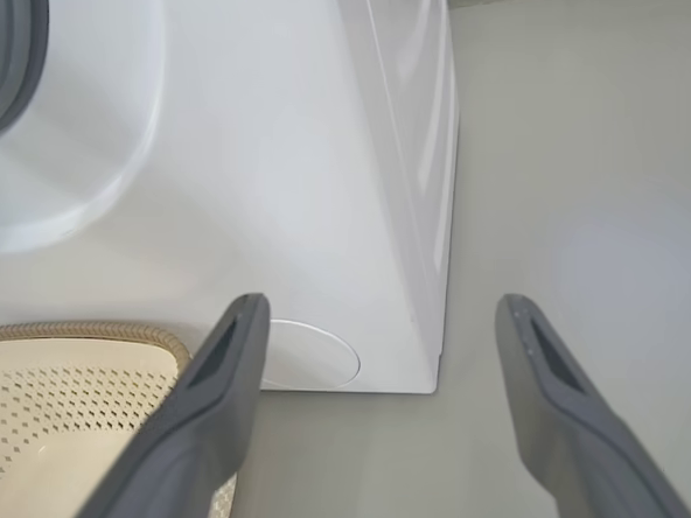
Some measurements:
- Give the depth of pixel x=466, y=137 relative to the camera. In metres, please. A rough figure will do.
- 0.69 m
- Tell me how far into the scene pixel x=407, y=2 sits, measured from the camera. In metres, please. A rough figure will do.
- 0.35 m
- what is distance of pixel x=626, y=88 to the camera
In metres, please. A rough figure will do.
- 0.70 m
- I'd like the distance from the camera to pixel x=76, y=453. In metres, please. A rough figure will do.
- 0.53 m
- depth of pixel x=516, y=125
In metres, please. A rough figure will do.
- 0.69 m
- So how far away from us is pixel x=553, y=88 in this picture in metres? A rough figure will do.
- 0.72 m
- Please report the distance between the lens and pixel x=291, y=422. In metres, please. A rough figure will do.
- 0.49 m
